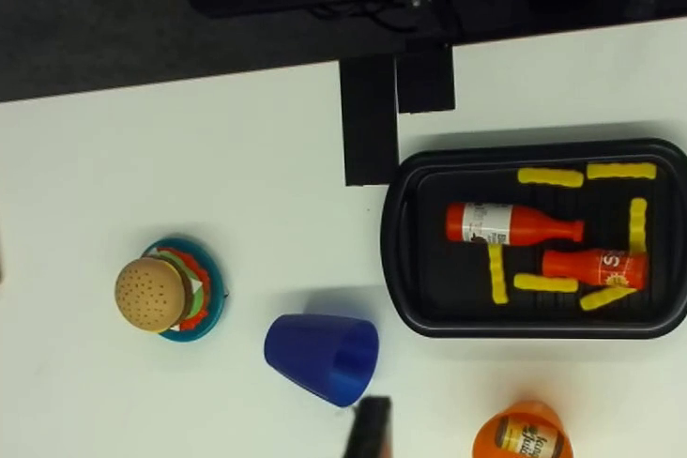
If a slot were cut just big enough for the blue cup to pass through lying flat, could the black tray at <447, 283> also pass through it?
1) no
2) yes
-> 1)
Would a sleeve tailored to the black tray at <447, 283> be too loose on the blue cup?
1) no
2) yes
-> 2)
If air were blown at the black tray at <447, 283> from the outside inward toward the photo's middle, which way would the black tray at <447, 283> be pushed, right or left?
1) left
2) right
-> 1)
